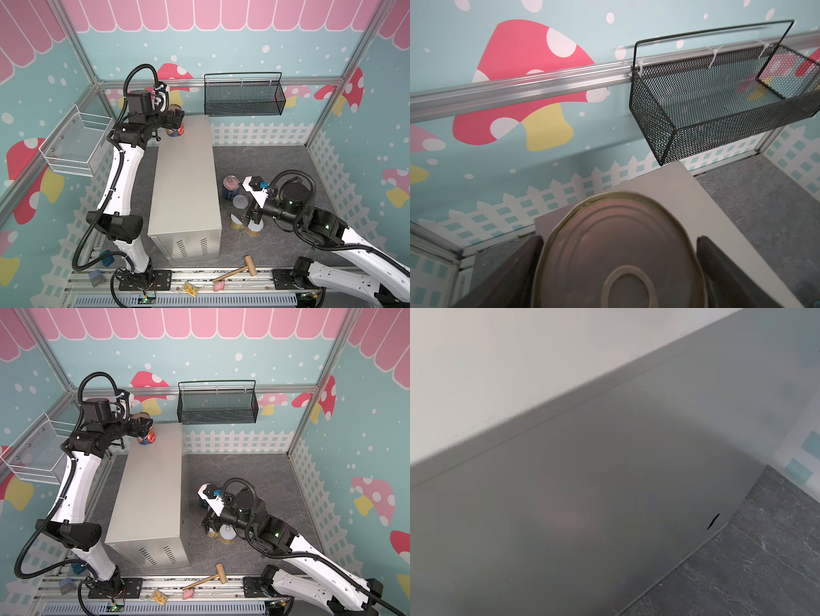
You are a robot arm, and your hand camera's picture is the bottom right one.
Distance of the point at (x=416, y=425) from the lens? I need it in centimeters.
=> That's 12.5 cm.
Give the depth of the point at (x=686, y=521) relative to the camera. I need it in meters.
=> Somewhere near 0.440 m.
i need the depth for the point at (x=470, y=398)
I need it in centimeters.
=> Maybe 14.0 cm.
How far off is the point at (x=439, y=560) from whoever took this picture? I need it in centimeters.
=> About 15.9 cm from the camera.
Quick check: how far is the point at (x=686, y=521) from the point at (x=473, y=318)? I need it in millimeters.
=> About 310 mm, straight-line.
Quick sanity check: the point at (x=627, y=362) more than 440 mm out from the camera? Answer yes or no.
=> No
